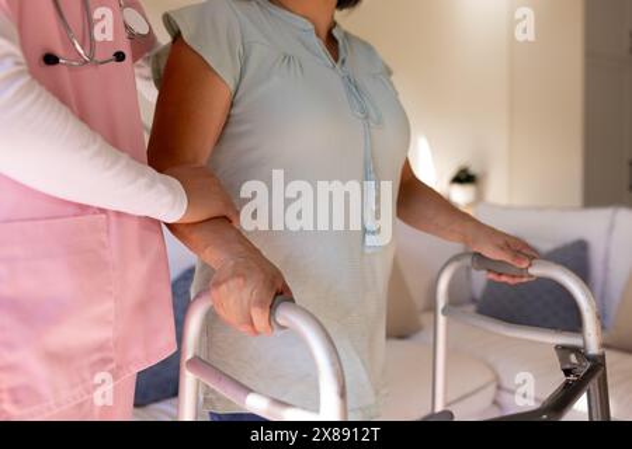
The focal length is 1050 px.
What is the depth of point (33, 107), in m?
1.27
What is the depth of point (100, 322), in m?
1.46
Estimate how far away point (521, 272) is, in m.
1.83
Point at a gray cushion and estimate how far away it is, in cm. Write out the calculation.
Location: (540, 295)
Edge pixels: (493, 317), (587, 271)
Apparent size = √((587 - 493)² + (317 - 271)²) = 105 px
Actual size ≈ 35.6 cm
Depth = focal length × actual size / apparent size = 1050 × 35.6 / 105 = 356.0 cm
